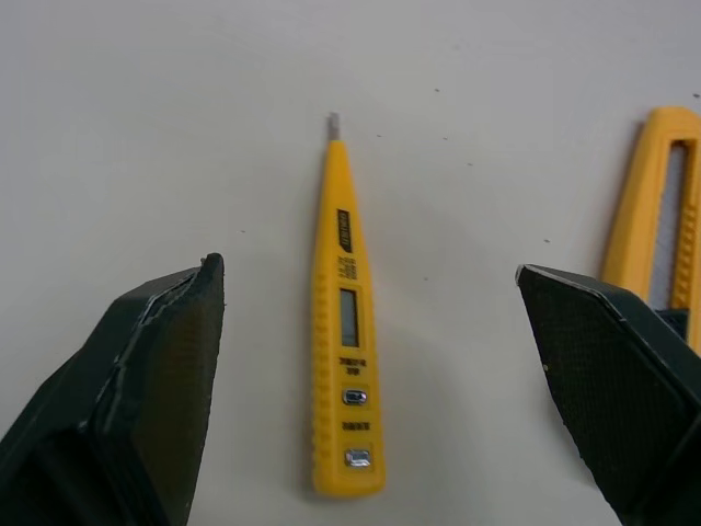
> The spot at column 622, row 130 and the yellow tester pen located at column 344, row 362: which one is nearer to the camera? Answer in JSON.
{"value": "yellow tester pen located at column 344, row 362"}
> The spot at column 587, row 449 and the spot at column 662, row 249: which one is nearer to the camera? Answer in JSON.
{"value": "spot at column 587, row 449"}
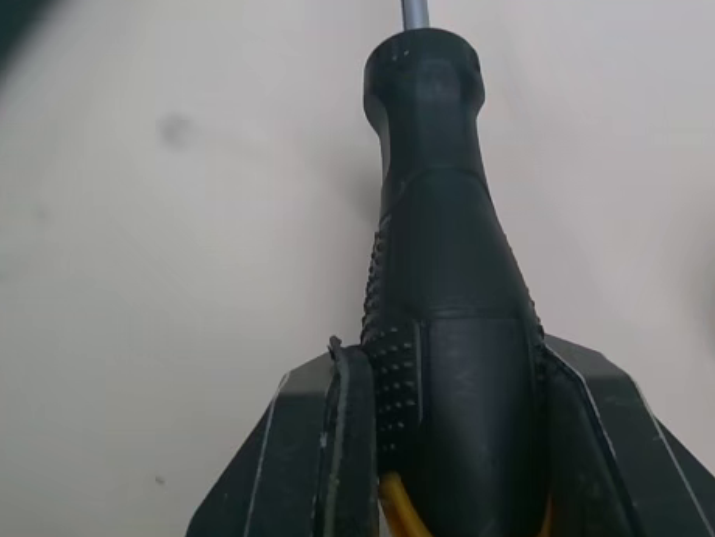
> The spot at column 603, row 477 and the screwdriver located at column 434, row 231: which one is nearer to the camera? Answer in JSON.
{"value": "spot at column 603, row 477"}
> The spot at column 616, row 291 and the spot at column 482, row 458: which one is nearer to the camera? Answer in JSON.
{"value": "spot at column 482, row 458"}
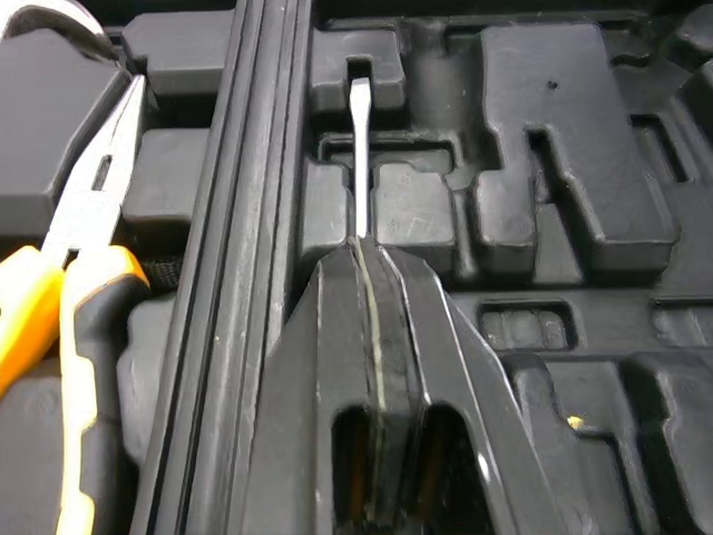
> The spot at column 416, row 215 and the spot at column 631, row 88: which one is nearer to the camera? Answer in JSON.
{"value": "spot at column 416, row 215"}
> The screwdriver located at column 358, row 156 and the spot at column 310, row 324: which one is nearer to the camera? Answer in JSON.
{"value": "spot at column 310, row 324"}
